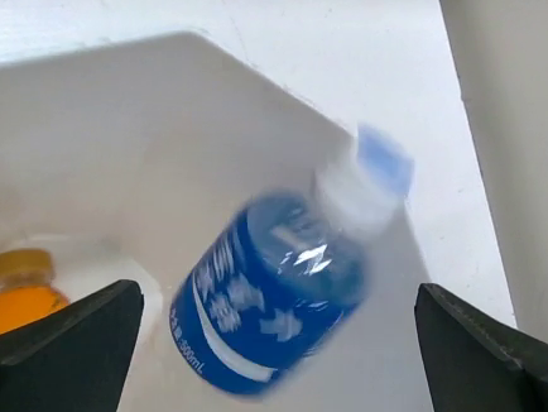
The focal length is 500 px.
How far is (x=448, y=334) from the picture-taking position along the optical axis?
4.46 inches

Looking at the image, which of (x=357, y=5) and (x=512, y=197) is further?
(x=512, y=197)

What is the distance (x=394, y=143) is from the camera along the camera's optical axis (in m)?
0.594

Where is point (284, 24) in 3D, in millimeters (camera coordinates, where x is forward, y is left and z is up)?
(541, -12, 193)

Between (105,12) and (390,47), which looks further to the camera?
(390,47)

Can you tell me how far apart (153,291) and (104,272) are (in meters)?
0.044

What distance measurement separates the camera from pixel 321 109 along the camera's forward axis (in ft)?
1.793

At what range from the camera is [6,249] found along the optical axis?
1.243 feet

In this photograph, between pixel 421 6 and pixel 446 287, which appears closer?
pixel 446 287

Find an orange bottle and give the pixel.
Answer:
(22, 302)

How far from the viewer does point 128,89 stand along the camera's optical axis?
0.445 m

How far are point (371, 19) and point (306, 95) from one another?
0.151 m

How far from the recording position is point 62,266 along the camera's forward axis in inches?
15.56

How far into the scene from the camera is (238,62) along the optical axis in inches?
19.83

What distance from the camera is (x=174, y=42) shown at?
47.5 cm

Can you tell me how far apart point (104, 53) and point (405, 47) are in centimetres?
37.2

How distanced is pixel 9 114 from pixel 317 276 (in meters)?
0.296

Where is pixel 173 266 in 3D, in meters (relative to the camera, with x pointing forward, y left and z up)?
(0.440, 0.088, -0.053)
